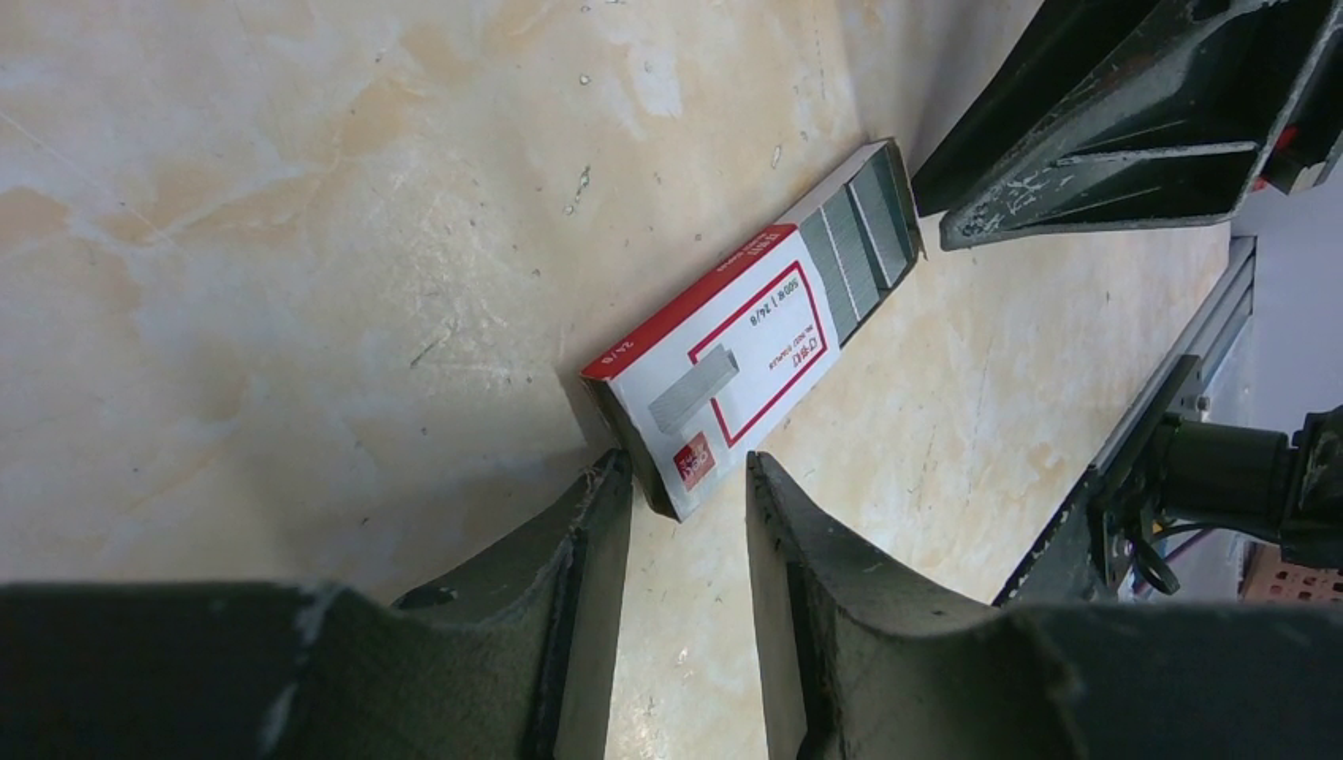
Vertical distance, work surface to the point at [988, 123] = 25 millimeters
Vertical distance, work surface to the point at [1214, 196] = 73 millimeters
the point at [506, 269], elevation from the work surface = 0 millimeters
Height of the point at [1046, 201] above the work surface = 40 millimeters
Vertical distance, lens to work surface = 121 millimeters
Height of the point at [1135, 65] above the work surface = 63 millimeters
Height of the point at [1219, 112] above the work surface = 74 millimeters
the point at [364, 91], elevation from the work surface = 0 millimeters
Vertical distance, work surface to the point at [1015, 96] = 31 millimeters
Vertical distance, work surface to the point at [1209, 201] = 72 millimeters
